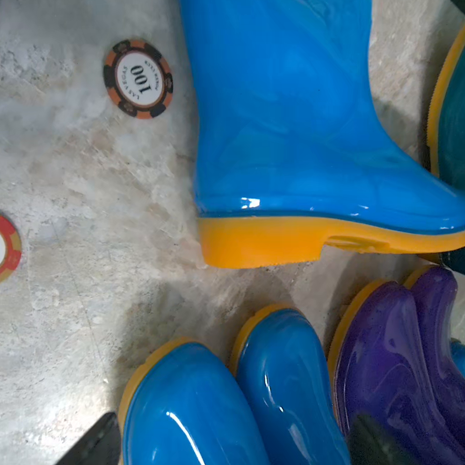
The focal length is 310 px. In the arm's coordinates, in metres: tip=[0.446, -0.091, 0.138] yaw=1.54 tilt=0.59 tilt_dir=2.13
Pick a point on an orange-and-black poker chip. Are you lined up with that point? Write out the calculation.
Orange-and-black poker chip: at (139, 81)
Spot straight below the gripper: (144, 303)
Offset right in the picture ≈ 0.002 m
Offset up in the picture ≈ 0.128 m
Picture right, in the arm's axes = (cos(yaw), sin(yaw)) = (cos(1.54), sin(1.54)) = (0.031, 1.000)
Picture up, in the arm's axes = (-sin(yaw), cos(yaw)) = (-1.000, 0.031)
Move = offset right · picture right + offset up · picture up = 0.002 · (0.031, 1.000) + 0.128 · (-1.000, 0.031) = (-0.128, 0.006) m
Goal = tip + move = (0.446, -0.091) + (-0.128, 0.006) = (0.318, -0.085) m
Length of the move = √((-0.128)² + 0.006²) = 0.128 m
Lined up (within 0.02 m)? 0.128 ≥ 0.02, so no
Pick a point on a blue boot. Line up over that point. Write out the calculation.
Blue boot: at (278, 358)
Spot straight below the gripper: (144, 303)
Offset right in the picture ≈ 0.082 m
Offset up in the picture ≈ -0.040 m
Picture right, in the arm's axes = (cos(yaw), sin(yaw)) = (cos(1.54), sin(1.54)) = (0.031, 1.000)
Picture up, in the arm's axes = (-sin(yaw), cos(yaw)) = (-1.000, 0.031)
Move = offset right · picture right + offset up · picture up = 0.082 · (0.031, 1.000) + (-0.040) · (-1.000, 0.031) = (0.043, 0.081) m
Goal = tip + move = (0.446, -0.091) + (0.043, 0.081) = (0.489, -0.010) m
Length of the move = √(0.043² + 0.081²) = 0.092 m
Lined up before moving (within 0.02 m)? 0.092 ≥ 0.02, so no
